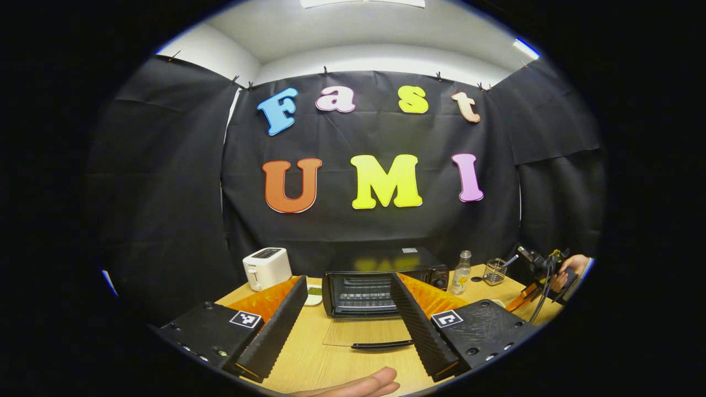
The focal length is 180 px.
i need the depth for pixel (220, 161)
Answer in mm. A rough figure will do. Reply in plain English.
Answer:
Looking through the camera, pixel (220, 161) is about 766 millimeters away.
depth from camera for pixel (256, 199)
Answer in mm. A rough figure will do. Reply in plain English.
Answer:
The estimated depth of pixel (256, 199) from the camera is 790 millimeters.
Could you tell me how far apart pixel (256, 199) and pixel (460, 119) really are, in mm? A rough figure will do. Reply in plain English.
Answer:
Between pixel (256, 199) and pixel (460, 119), the distance is 1197 millimeters.
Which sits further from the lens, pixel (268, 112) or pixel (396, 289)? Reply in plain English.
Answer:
Of the two, pixel (396, 289) and pixel (268, 112), the farther is pixel (268, 112).
